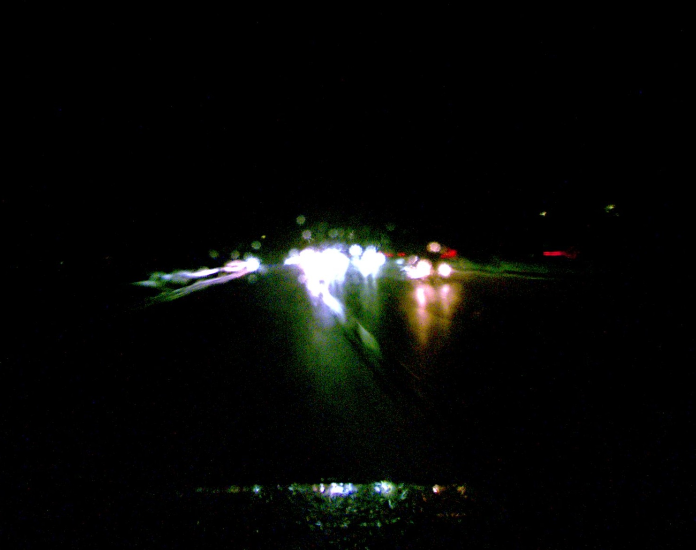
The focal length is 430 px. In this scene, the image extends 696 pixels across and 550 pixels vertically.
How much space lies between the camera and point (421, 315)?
11.7 meters

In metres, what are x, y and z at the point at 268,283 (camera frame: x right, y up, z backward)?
(-4.85, -0.55, -26.15)

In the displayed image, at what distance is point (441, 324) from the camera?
10.5 meters

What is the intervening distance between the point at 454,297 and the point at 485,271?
58.0 ft

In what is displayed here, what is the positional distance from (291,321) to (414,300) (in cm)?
614

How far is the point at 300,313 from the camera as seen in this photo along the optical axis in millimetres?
12283

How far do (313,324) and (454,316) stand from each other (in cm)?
368

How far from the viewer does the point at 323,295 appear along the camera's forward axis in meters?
17.9

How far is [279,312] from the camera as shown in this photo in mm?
12526

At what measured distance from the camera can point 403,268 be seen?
2663 cm

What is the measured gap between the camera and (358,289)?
2079cm

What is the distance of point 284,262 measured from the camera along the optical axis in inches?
3070

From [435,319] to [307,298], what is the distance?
20.9ft

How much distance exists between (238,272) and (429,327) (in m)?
20.6

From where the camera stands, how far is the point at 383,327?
9.90 m

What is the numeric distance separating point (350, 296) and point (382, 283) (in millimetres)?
7387

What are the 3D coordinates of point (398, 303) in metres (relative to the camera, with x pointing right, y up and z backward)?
(1.68, -0.95, -14.76)

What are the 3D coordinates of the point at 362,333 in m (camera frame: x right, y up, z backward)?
(0.29, -1.23, -9.24)
